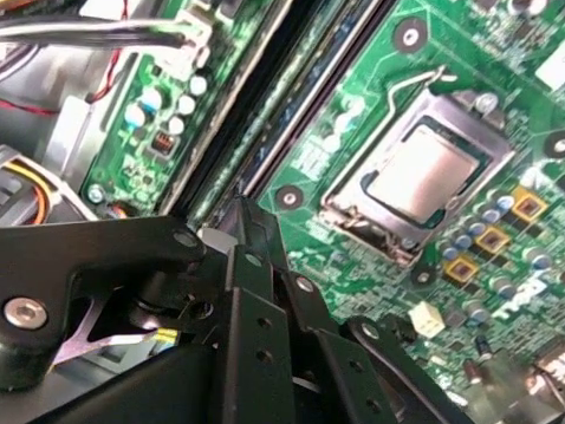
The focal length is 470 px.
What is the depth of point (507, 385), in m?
0.225
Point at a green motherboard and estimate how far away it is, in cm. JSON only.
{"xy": [180, 95], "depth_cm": 17.8}
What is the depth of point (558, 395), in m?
0.228
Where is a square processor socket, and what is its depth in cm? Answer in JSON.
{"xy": [410, 181], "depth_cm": 18.7}
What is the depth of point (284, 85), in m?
0.173
